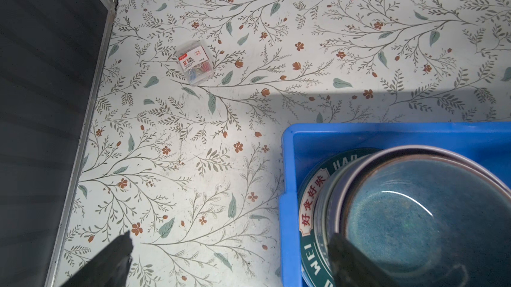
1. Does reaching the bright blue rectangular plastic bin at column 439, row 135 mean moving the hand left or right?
right
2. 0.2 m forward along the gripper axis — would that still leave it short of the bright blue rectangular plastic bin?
nope
